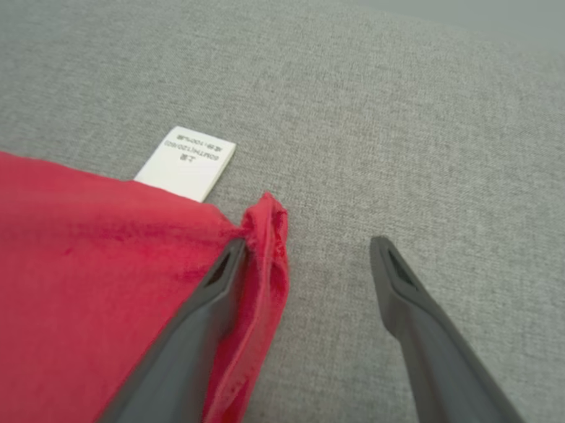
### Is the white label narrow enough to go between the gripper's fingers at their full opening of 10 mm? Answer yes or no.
no

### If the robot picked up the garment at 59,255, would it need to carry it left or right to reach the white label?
right

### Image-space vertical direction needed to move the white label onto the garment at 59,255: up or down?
down

